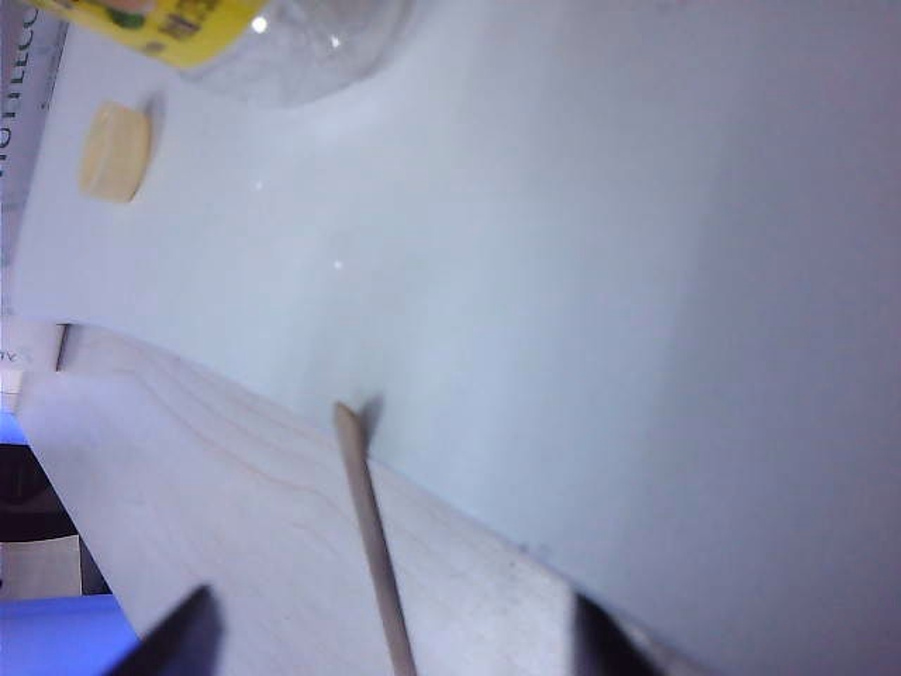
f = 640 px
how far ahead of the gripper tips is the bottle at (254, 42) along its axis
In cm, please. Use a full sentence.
In the gripper's forward direction, the gap from the tips to the bottle at (254, 42) measures 6.0 cm.

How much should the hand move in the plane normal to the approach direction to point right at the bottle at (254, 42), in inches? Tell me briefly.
Shift 1.1 in to the left and 2.6 in up.

